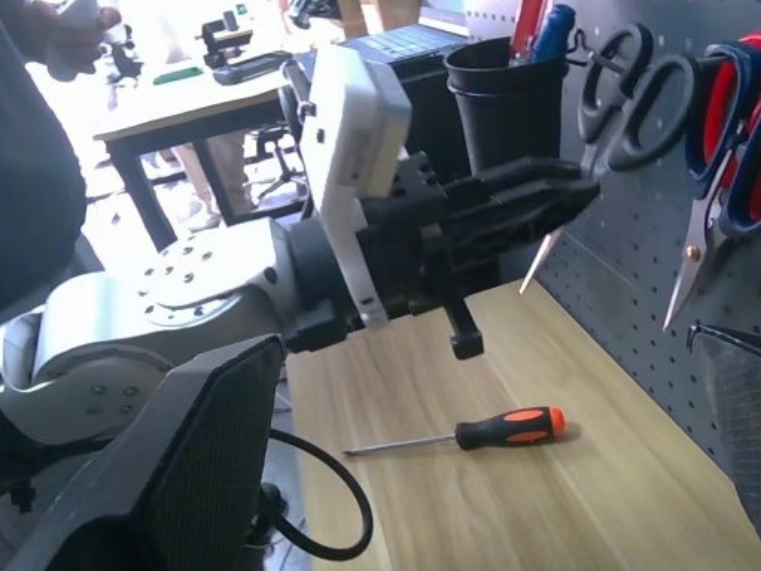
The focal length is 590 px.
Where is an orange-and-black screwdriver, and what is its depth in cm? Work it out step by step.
Position in the image: (526, 427)
Opposite edges: (344, 453), (565, 421)
Size in pixels = √((565 − 344)² + (453 − 421)²) = 223 px
Real size ≈ 17.7 cm
Distance from the camera = focal length × real size / size in pixels = 590 × 17.7 / 223 = 46.8 cm
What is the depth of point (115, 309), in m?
0.229
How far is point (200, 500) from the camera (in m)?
0.070
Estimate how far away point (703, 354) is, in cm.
10.3
